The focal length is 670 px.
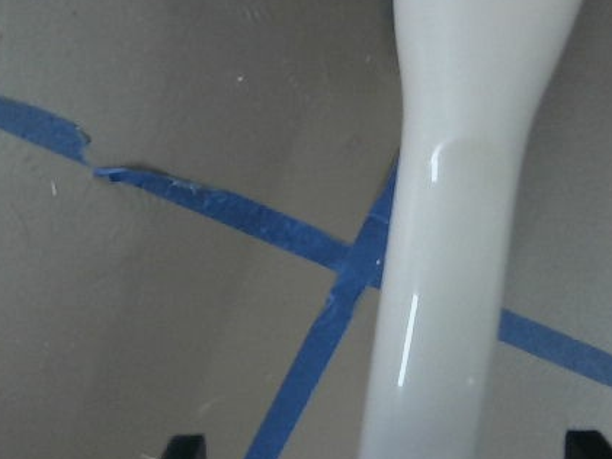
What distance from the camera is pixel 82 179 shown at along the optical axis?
0.190 metres

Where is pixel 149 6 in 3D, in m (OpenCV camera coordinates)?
(-0.040, -0.057, 0.173)

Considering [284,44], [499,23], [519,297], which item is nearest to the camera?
[499,23]

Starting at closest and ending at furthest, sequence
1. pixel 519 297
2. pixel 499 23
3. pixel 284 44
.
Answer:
pixel 499 23 → pixel 284 44 → pixel 519 297

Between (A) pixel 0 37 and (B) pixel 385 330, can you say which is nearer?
(B) pixel 385 330

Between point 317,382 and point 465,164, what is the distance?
0.356ft

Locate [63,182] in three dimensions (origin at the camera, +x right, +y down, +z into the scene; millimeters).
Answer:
(-68, -13, 191)

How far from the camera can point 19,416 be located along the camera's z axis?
21.9 cm

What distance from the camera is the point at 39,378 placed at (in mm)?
214

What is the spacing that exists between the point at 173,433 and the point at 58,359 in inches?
1.68

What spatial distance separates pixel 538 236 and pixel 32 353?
15.6 centimetres

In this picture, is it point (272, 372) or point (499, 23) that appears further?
point (272, 372)

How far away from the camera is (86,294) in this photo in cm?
20.3

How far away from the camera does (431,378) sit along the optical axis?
12.7 cm

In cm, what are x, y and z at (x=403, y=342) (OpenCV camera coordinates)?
(1.8, 2.1, 12.7)

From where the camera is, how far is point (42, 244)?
7.79 inches

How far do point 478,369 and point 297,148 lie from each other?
8.2cm

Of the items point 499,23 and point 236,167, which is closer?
point 499,23

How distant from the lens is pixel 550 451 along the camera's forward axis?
215 mm

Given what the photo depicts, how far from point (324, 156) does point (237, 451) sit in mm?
102

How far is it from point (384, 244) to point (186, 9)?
83 mm

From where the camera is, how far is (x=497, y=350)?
20.3 centimetres

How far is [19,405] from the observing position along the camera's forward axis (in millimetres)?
218
